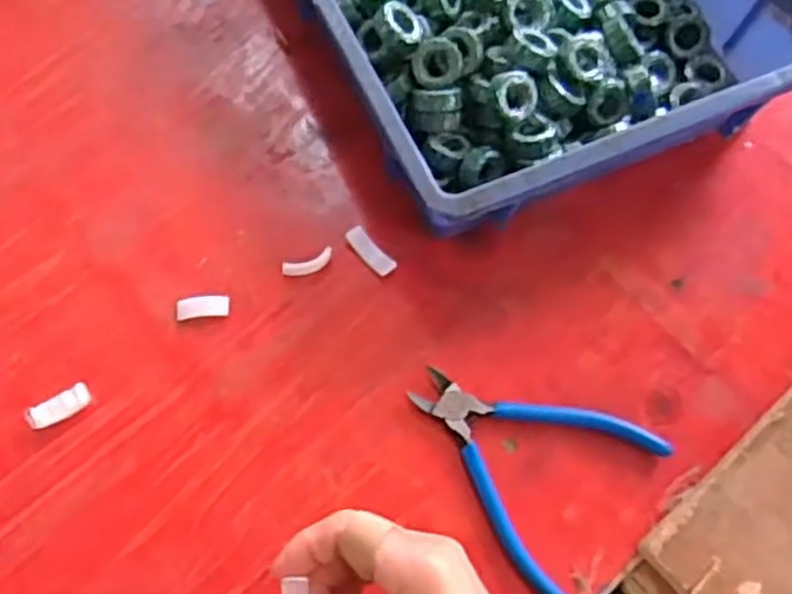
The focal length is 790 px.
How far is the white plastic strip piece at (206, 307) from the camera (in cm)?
51.6
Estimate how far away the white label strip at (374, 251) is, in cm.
52.5
